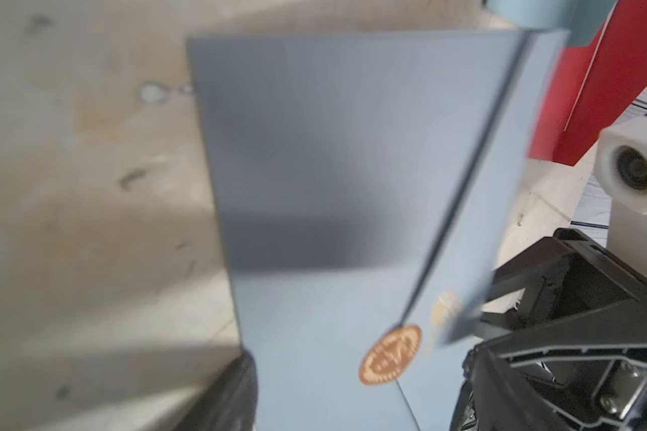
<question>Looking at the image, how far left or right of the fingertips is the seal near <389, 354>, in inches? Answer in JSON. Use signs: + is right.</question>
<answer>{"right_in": 0.5}</answer>
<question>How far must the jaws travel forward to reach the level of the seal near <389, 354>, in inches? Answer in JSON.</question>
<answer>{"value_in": 1.1}</answer>
